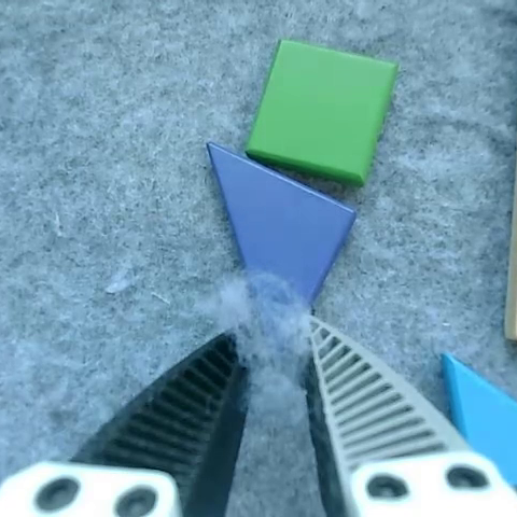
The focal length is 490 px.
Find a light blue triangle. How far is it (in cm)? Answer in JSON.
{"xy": [500, 425], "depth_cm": 11.8}
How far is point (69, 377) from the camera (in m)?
0.139
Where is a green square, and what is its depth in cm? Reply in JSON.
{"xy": [322, 110], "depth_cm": 13.3}
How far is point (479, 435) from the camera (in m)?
0.118
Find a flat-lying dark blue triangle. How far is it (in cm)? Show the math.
Location: (280, 222)
Opposite edges: (242, 260), (284, 176)
Size in pixels = sqrt((284 - 242)^2 + (260 - 176)^2) = 94 px
True size ≈ 2.5 cm
Distance from the camera = focal length * true size / size in pixels = 490 * 2.5 / 94 = 13.0 cm
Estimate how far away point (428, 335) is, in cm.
13.1
